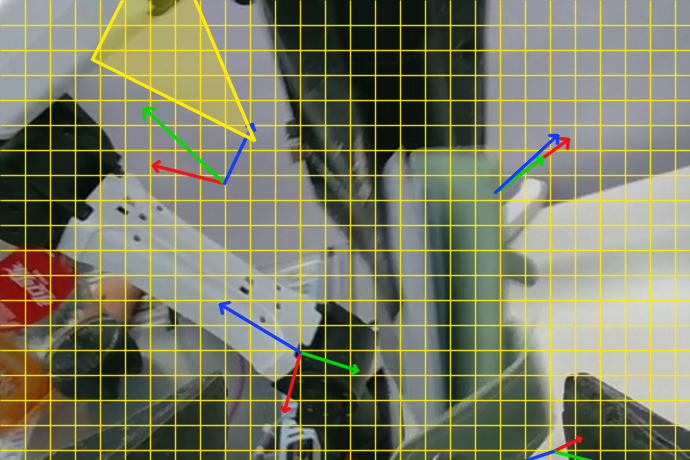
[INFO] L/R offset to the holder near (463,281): 0.02m right.
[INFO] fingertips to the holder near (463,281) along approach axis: 0.03m.
